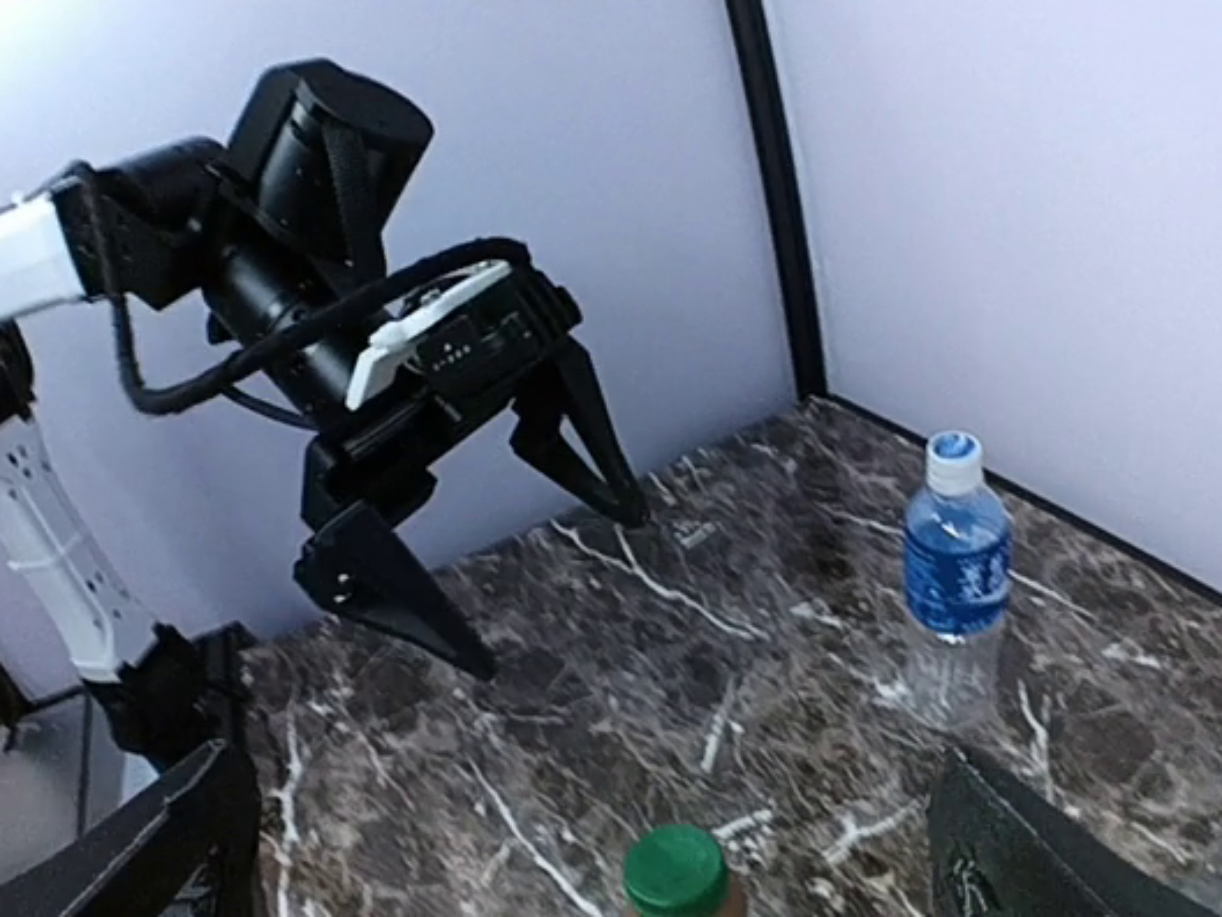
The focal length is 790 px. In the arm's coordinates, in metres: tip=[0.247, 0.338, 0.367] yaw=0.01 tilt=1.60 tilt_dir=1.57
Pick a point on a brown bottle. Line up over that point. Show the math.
Brown bottle: at (681, 892)
Going straight down, the gripper lands: below the picture
Gap right in the picture ≈ -0.009 m
Gap up in the picture ≈ 0.095 m
Picture right, in the arm's axes = (cos(yaw), sin(yaw)) = (cos(0.01), sin(0.01)) = (1.000, 0.010)
Picture up, in the arm's axes = (-sin(yaw), cos(yaw)) = (-0.010, 1.000)
Move = gap right × picture right + gap up × picture up = -0.009 × (1.000, 0.010) + 0.095 × (-0.010, 1.000) = (-0.010, 0.095) m
Goal = tip + move = (0.247, 0.338) + (-0.010, 0.095) = (0.237, 0.433) m
Length of the move = √((-0.010)² + 0.095²) = 0.096 m
Lined up already (within 0.02 m)? 0.096 ≥ 0.02, so no
